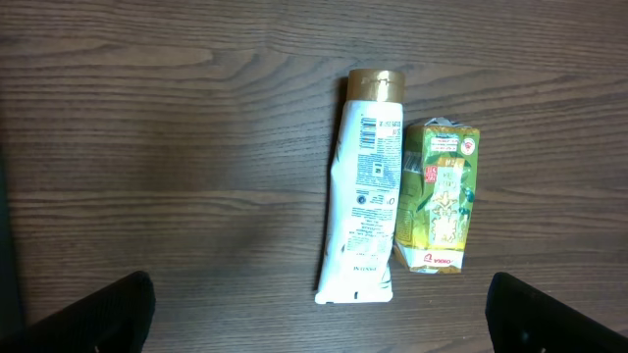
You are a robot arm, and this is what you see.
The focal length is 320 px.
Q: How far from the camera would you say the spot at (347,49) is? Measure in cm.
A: 29.0
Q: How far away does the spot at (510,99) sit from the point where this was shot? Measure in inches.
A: 12.6
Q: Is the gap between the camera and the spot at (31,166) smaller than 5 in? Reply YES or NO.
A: NO
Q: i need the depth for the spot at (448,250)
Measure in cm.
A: 27.3
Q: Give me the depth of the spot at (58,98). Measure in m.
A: 0.255
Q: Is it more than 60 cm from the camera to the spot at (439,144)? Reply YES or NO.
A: NO
